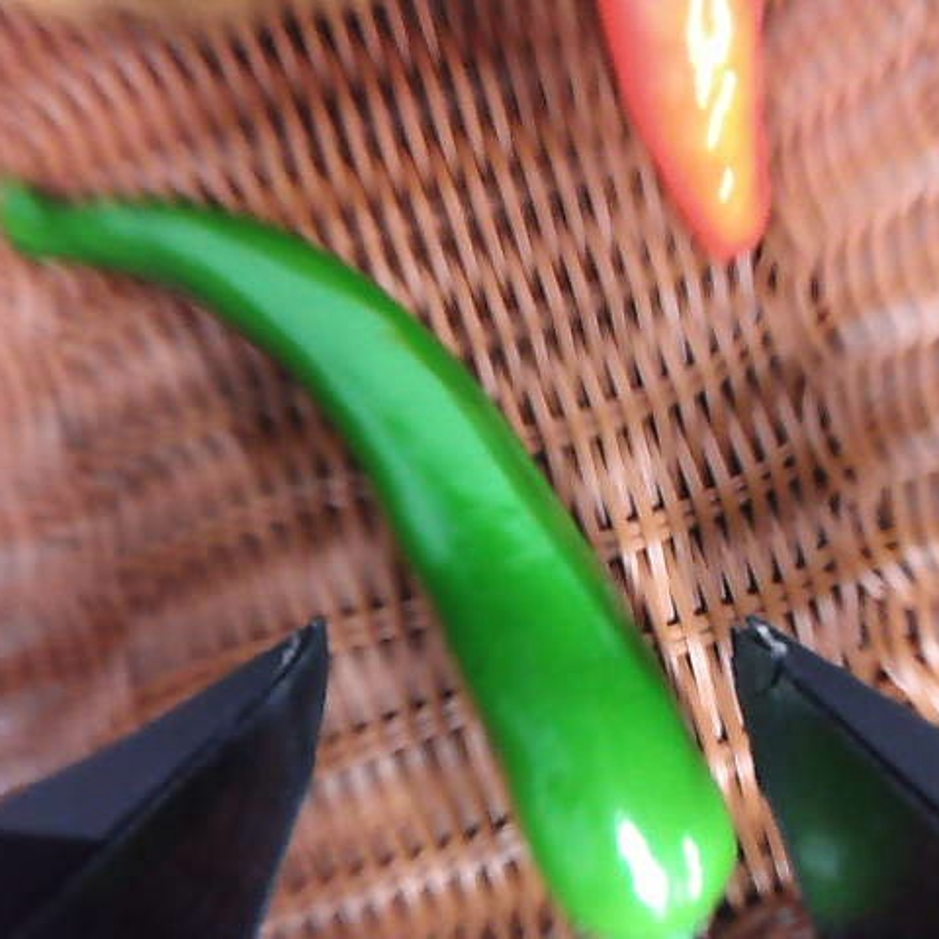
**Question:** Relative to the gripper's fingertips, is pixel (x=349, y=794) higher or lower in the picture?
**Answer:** Lower

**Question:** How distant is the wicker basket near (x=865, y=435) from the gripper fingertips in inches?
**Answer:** Approx. 2.9 inches

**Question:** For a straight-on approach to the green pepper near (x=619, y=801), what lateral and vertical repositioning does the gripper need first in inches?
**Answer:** Right by 0.5 inches and down by 0.8 inches

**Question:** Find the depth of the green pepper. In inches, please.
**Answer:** Approx. 5.1 inches

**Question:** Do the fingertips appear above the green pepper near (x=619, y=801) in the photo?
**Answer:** Yes

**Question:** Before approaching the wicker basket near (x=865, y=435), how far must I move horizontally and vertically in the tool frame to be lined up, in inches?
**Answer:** Right by 2.4 inches and up by 0.8 inches

